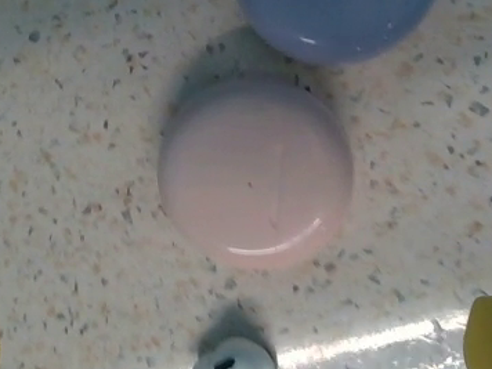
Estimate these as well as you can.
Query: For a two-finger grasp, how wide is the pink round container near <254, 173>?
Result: 4.8cm
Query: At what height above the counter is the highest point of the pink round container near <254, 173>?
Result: 1.6cm
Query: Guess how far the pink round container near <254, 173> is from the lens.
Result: 13.5cm
